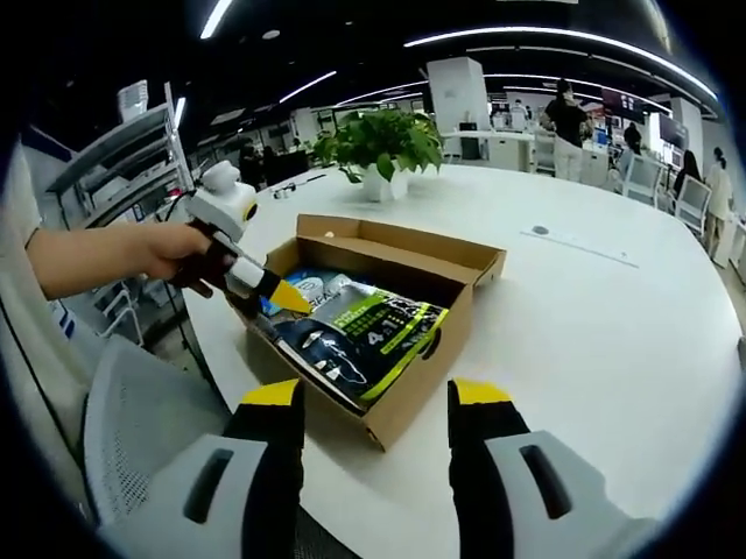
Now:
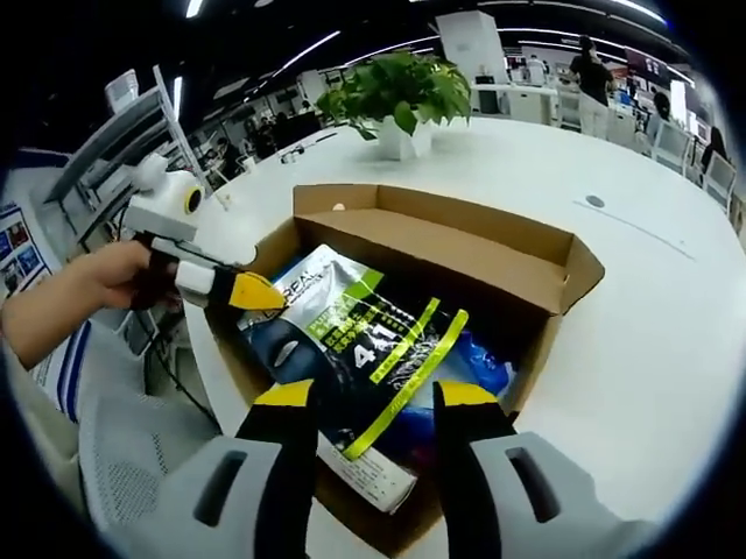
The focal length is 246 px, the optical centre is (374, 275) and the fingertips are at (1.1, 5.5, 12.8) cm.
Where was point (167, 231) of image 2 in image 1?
[228, 228]
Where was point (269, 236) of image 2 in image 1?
[277, 249]
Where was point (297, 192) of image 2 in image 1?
[300, 219]
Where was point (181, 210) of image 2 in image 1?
[240, 215]
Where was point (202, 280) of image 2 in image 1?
[253, 275]
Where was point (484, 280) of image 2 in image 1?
[427, 270]
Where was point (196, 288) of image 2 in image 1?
[246, 280]
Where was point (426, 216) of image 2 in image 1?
[394, 244]
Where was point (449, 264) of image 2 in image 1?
[402, 263]
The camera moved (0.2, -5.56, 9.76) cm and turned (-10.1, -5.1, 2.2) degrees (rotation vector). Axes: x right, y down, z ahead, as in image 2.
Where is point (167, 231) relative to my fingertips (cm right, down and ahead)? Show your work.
Same point in image 1: (228, 228)
Lens distortion: too large to triangulate
Estimated depth ≈ 15.6 cm
Right of the camera ≈ -18.1 cm
Down from the camera ≈ -3.9 cm
From the fingertips = (right, down, depth) − fingertips = (-18.1, -3.9, 15.6) − (1.1, 5.5, 12.8) = (-19.2, -9.4, 2.8) cm
Is that point where the fingertips would close? no
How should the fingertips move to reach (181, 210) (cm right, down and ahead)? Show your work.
Same point in image 1: (240, 215)
Lens distortion: too large to triangulate
Estimated depth ≈ 16.4 cm
Right of the camera ≈ -17.3 cm
Down from the camera ≈ -5.8 cm
From the fingertips = (right, down, depth) − fingertips = (-17.3, -5.8, 16.4) − (1.1, 5.5, 12.8) = (-18.4, -11.3, 3.6) cm
Is that point where the fingertips would close? no
